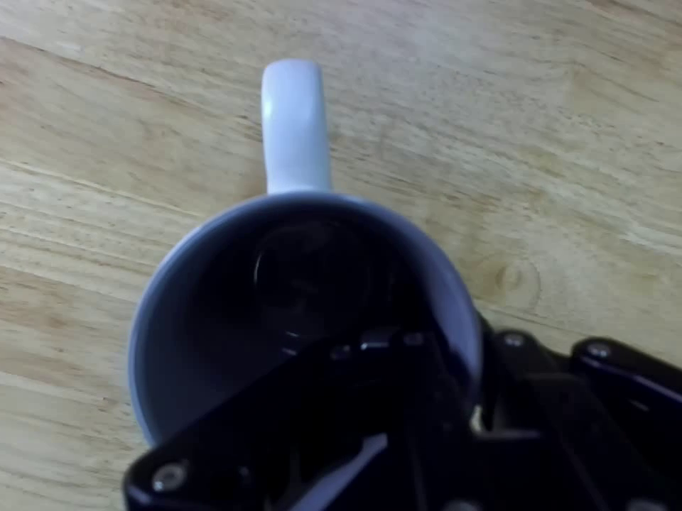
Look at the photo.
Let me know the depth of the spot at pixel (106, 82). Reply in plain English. Looks like 9.5 inches.
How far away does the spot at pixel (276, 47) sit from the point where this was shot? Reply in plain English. Roughly 9.7 inches from the viewpoint.
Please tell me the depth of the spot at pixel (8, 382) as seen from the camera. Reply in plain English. Its depth is about 10.1 inches.
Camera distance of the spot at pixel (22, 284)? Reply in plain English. 9.9 inches, roughly.
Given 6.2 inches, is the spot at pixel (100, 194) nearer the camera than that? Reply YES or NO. NO
